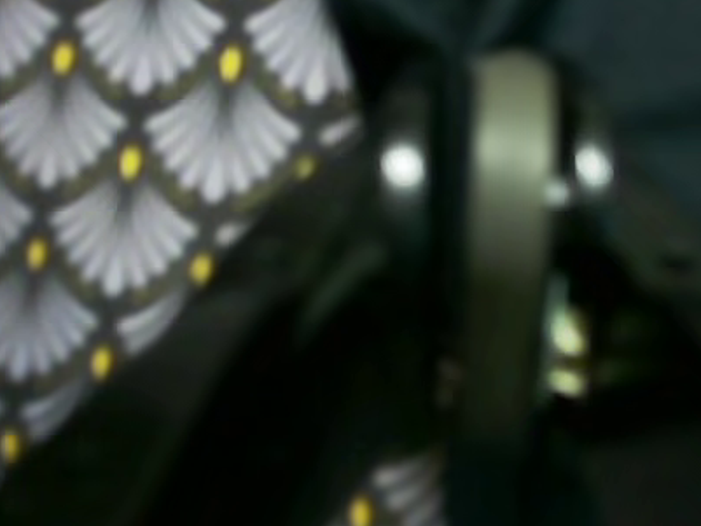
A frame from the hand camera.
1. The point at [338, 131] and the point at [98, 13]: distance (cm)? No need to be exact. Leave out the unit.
6
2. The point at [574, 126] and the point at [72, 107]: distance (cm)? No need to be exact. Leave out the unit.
13
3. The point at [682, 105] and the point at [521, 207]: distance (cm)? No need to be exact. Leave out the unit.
6
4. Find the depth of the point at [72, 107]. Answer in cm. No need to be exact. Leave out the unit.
20
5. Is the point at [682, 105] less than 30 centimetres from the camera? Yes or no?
yes
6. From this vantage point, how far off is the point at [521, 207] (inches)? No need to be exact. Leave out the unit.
4
